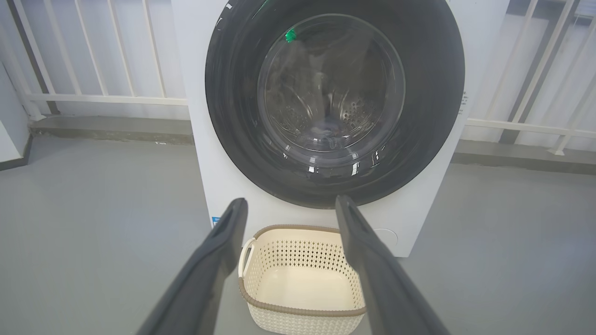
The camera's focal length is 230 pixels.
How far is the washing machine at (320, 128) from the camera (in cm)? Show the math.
Actual size ≈ 54.1 cm
Edges: (193, 128), (462, 128)
Size in the image = 462 - 193 = 269 px
Distance = focal length × actual size / size in the image = 230 × 54.1 / 269 = 46.3 cm
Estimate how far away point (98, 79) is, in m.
1.09
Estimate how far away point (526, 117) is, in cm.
116.4
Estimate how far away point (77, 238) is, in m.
0.63
